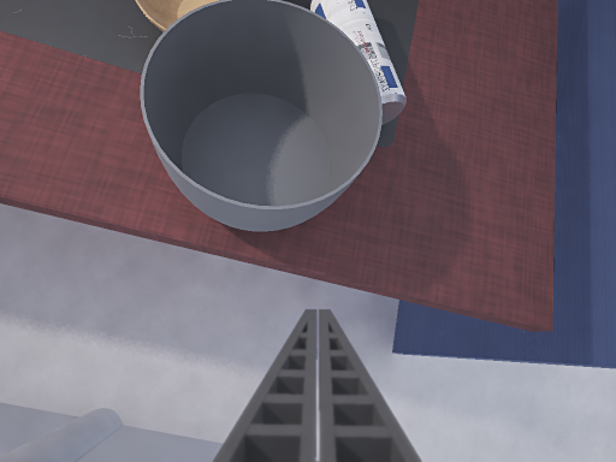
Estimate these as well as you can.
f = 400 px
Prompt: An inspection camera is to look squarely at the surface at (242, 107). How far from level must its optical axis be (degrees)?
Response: 90

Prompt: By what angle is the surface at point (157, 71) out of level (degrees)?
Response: 89

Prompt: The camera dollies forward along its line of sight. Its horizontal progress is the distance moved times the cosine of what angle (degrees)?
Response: 71

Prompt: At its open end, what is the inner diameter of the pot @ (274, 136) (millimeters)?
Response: 158

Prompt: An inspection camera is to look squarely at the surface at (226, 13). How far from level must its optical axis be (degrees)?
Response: 1

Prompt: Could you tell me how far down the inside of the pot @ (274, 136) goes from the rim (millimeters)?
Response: 96

